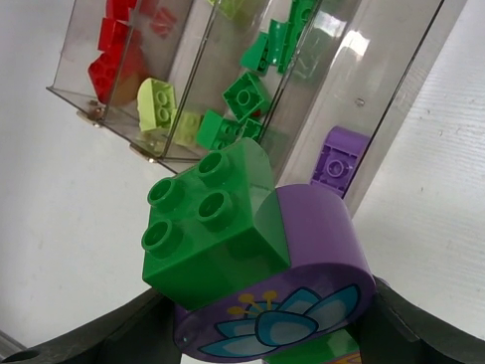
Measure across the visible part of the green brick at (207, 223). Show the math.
Actual size ~ 3.8 cm
Edge pixels: (185, 171), (237, 291)
Size in the image = sqrt((237 - 185)**2 + (291 - 171)**2) = 131 px
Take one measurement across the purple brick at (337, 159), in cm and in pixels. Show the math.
Actual size ~ 3.0 cm
Edge pixels: (321, 152), (356, 167)
Size in the image = sqrt((356 - 321)**2 + (167 - 152)**2) = 38 px
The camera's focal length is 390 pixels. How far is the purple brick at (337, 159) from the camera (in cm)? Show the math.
Depth = focal length * actual size / size in the image = 390 * 3.0 / 38 = 30.8 cm
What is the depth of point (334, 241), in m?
0.110
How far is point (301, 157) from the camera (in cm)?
34.3
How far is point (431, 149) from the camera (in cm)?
29.8
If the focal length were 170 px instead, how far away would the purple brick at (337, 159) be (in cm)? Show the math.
Depth = focal length * actual size / size in the image = 170 * 3.0 / 38 = 13.4 cm
